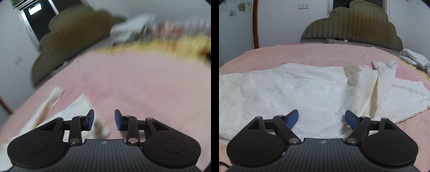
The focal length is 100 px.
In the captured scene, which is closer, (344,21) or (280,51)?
(280,51)

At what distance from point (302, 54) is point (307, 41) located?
0.971 metres

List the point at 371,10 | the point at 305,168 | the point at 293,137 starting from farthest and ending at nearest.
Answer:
the point at 371,10 > the point at 293,137 > the point at 305,168

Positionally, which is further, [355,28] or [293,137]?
[355,28]

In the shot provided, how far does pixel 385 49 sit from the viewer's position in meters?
1.221

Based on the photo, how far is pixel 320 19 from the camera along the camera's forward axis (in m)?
1.097

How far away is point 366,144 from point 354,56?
45.5cm

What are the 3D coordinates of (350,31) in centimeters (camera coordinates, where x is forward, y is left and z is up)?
(120.8, -38.6, 81.2)

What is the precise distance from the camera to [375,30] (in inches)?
47.40

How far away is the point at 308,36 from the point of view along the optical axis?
1.194 m

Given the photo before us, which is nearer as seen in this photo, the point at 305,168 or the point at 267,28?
the point at 305,168

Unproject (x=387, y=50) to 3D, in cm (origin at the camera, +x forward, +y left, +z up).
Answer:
(117.9, -96.1, 57.1)

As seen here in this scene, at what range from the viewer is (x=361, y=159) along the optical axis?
0.043m

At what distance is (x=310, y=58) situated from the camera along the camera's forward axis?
39.8 cm

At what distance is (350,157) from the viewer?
0.045m

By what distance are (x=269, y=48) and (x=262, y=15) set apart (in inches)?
42.07

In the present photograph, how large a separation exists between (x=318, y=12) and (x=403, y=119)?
4.765ft

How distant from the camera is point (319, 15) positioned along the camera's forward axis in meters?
1.083

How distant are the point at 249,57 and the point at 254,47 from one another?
104.0 centimetres

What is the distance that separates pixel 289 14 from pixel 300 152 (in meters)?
1.501

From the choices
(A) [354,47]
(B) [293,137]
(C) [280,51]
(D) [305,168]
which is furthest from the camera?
(A) [354,47]

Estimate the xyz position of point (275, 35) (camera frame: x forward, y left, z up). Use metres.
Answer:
(1.137, 0.697, 0.763)

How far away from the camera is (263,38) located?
1.121m
